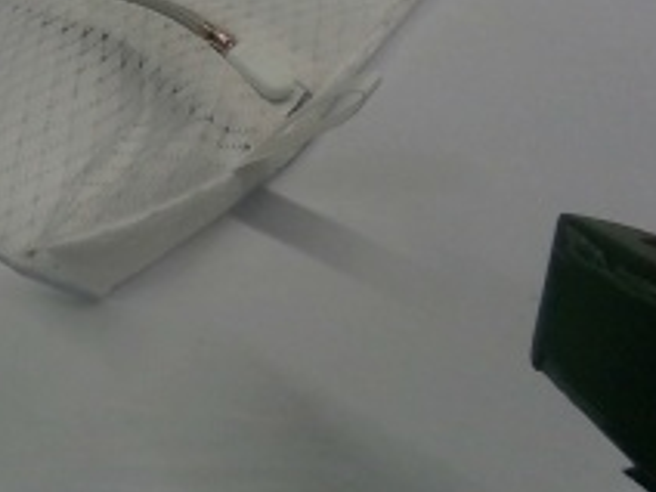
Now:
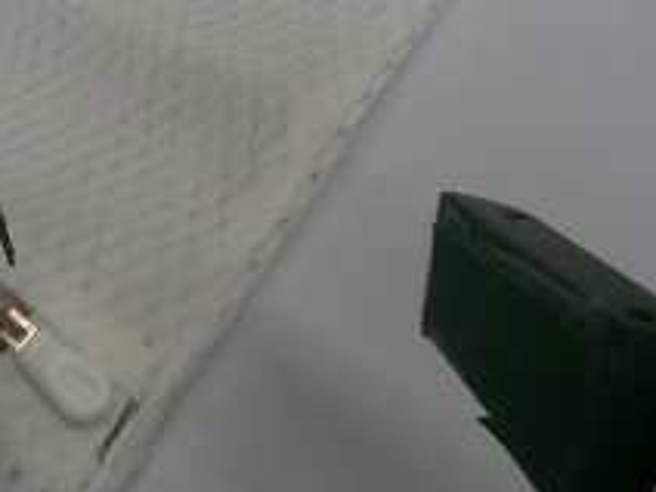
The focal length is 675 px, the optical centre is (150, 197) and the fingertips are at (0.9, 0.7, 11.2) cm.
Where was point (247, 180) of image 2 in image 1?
out of view
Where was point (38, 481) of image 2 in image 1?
[248, 122]
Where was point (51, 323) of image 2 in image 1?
[246, 42]
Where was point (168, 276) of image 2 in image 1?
[326, 24]
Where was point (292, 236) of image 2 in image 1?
[415, 7]
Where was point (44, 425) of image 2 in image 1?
[250, 93]
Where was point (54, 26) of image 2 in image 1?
out of view
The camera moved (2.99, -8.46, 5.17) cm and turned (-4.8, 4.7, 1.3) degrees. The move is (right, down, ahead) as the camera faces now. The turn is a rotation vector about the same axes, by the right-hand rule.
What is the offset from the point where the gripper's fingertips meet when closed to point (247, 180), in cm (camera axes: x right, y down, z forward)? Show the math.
In image 1: out of view, so can't triangulate
Estimated depth ≈ 15.6 cm
Right of the camera = (x - centre x) × depth / focal length = (247 - 150) × 15.6 / 675 = 2.2 cm
Down from the camera = (y - centre y) × depth / focal length = (180 - 197) × 15.6 / 675 = -0.4 cm
From the fingertips = (right, down, depth) - fingertips = (2.2, -0.4, 15.6) - (0.9, 0.7, 11.2) = (1.3, -1.1, 4.4) cm
Would closing now pinch that exact spot? no
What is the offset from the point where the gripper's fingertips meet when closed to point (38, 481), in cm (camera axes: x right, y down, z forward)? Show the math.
In image 1: (248, 122)
Lens distortion: small
Without the rotation = (248, 122) rotated by (4.8, -4.7, -1.3) degrees = (191, 63)
Shift in y = 63 - 481 = -418 px
Pixels from centre = 63 - 197 = -134 px
Depth = (focal length × move down - pixels from centre × move ahead) / shift = (675 × (-8.46) - (-134) × 5.17) / (-418) = (-5710.5 - (-692.78)) / (-418) = -5017.72 / (-418) = 12.0 cm
Right of the camera = (x - centre x) × depth / focal length = (38 - 150) × 12.0 / 675 = -2.0 cm
Down from the camera = (y - centre y) × depth / focal length = (481 - 197) × 12.0 / 675 = 5.0 cm
From the fingertips = (right, down, depth) - fingertips = (-2.0, 5.0, 12.0) - (0.9, 0.7, 11.2) = (-2.9, 4.3, 0.8) cm
Would closing now pinch that exact spot? no
